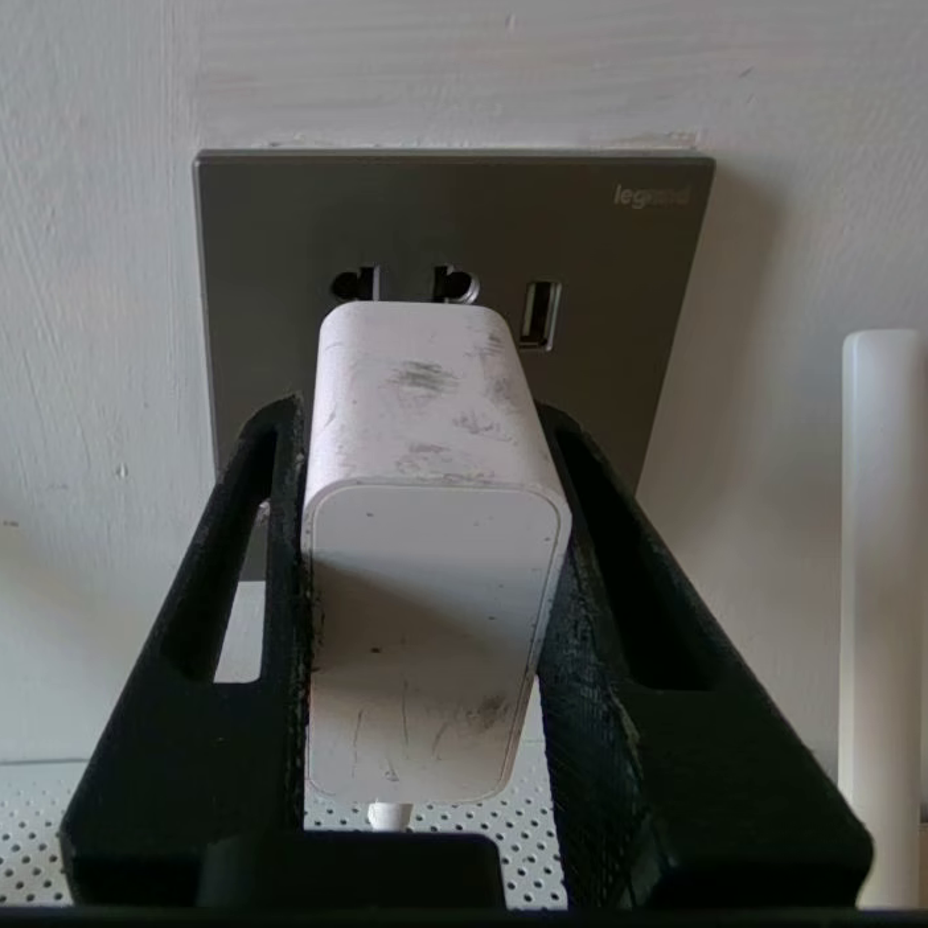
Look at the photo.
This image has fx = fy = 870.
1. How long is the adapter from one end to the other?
around 7.0 cm
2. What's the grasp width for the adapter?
around 2.9 cm
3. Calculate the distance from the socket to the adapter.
around 8.4 cm
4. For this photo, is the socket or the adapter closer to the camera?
the adapter
